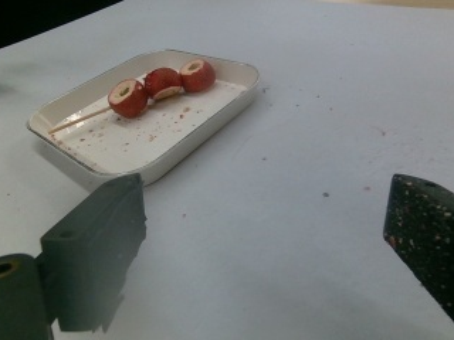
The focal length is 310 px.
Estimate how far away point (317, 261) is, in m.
0.137
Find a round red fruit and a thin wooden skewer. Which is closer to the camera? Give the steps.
Round red fruit: at (126, 97), depth ≈ 23.3 cm
Thin wooden skewer: at (100, 111), depth ≈ 26.5 cm
Comparison: 23.3 < 26.5
Answer: round red fruit
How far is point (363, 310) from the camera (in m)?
0.118
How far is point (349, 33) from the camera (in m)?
0.317
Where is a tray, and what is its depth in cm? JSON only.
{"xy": [117, 145], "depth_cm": 22.5}
